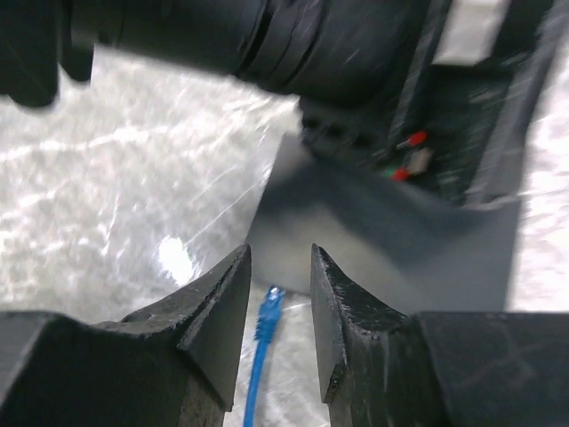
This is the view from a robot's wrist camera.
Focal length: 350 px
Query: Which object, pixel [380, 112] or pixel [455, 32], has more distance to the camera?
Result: Pixel [455, 32] is the more distant one.
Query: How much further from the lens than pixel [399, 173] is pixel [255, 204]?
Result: 4.3 inches.
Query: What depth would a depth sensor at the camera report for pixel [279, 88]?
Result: Depth: 5.1 inches.
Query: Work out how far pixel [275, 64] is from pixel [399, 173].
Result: Looks like 2.6 inches.
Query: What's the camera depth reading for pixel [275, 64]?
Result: I'd say 4.6 inches.
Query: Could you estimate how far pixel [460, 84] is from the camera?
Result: The camera is 5.0 inches from pixel [460, 84].
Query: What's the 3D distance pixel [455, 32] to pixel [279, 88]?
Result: About 8.8 inches apart.
